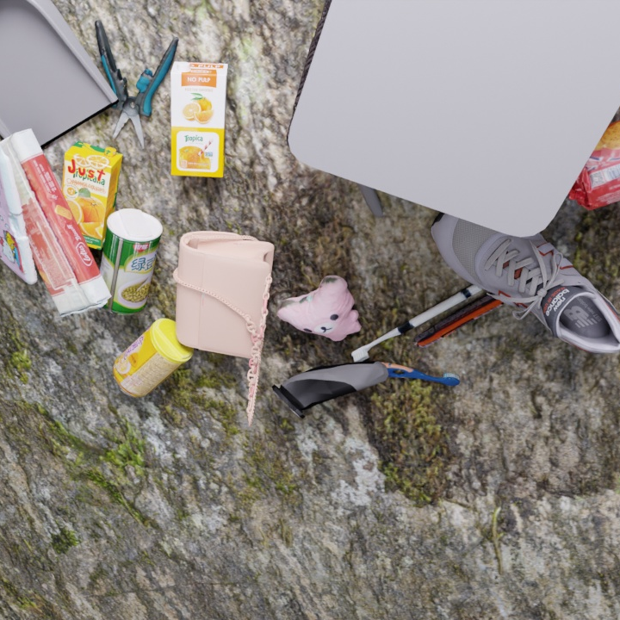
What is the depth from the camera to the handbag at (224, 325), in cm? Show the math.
Opposite edges: (270, 242), (247, 423)
True size across the line of sight ≈ 21.3 cm
Apparent size = √((270 − 247)² + (423 − 242)²) = 182 px
Focal length ≈ 790 px
Depth = focal length × true size / apparent size = 790 × 21.3 / 182 = 92.5 cm
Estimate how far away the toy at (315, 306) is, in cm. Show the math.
Opposite edges: (278, 317), (346, 283)
True size across the line of sight ≈ 9.4 cm
Apparent size = √((346 − 278)² + (317 − 283)²) = 76 px
Depth = focal length × true size / apparent size = 790 × 9.4 / 76 = 97.7 cm
